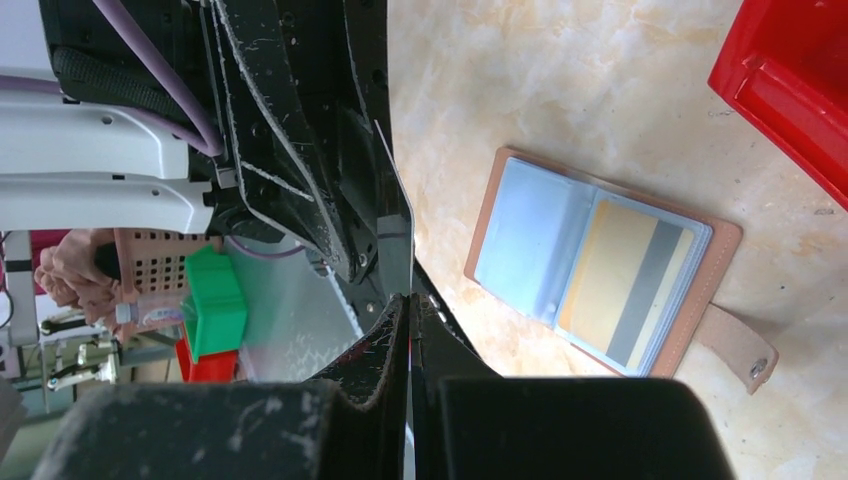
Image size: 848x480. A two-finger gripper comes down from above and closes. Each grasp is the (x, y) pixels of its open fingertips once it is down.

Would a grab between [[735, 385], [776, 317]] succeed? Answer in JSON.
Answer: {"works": true}

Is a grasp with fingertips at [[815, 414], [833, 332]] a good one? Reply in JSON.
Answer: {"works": false, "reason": "slips"}

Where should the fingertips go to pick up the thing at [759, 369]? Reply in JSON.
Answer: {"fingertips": [[737, 385], [774, 317]]}

